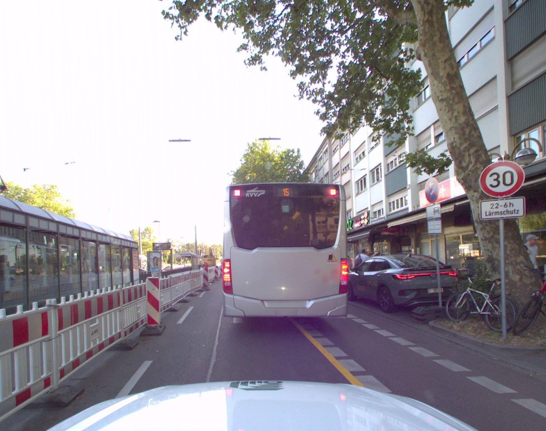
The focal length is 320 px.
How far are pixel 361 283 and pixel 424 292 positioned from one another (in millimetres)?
2506

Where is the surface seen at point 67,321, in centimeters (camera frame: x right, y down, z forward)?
(-248, 125, 361)

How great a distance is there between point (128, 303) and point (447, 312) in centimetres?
695

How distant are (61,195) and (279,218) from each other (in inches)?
2959

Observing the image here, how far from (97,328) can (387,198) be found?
22.1 meters

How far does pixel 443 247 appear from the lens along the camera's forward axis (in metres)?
17.3

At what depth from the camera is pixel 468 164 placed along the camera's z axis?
621 cm

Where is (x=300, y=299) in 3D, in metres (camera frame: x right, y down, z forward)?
(0.54, 1.65, 6.28)

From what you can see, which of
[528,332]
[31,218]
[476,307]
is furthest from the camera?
[31,218]

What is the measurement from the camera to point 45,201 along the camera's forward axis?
60844 millimetres

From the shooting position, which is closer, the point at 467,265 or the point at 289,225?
the point at 289,225

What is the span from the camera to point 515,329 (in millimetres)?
5688

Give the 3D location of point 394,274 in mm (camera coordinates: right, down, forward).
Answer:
(3205, 1566, 8690)

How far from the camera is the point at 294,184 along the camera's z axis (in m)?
6.89

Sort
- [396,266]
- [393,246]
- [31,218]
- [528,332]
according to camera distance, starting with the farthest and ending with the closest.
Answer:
[393,246] > [396,266] > [31,218] > [528,332]

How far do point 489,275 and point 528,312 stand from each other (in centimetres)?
94

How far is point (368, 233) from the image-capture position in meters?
26.4

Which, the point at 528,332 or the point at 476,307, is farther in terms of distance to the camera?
the point at 476,307

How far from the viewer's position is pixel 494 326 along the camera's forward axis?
5.79m

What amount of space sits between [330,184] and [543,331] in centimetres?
443

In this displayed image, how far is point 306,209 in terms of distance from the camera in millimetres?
6534

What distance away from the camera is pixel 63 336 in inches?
138

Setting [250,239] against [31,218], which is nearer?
[250,239]
